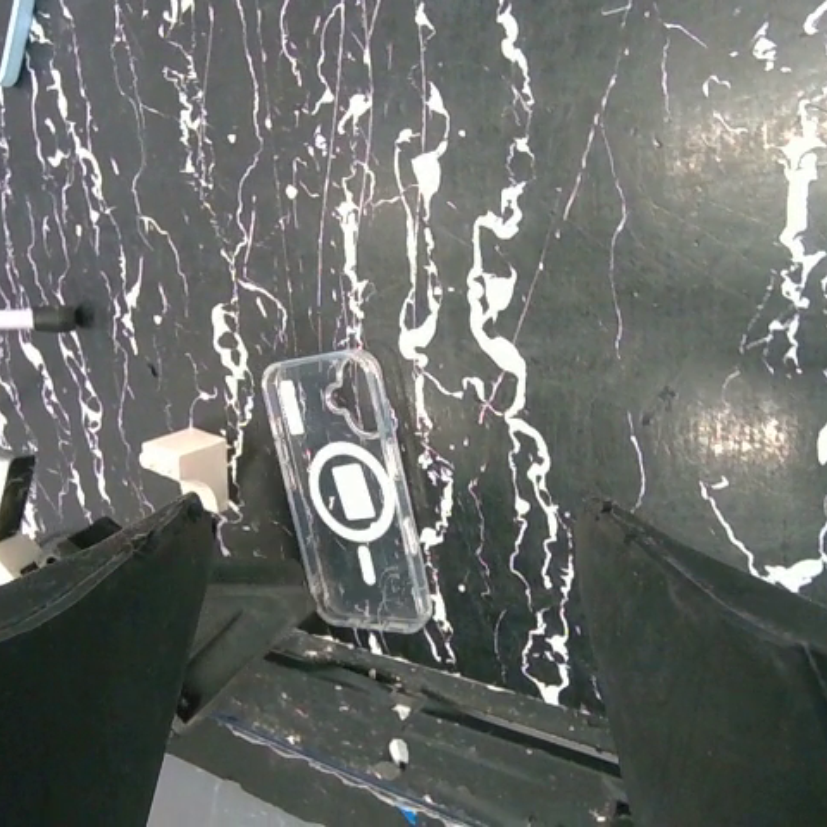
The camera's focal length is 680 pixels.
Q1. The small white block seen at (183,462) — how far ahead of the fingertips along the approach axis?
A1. The small white block seen at (183,462) is 15 cm ahead.

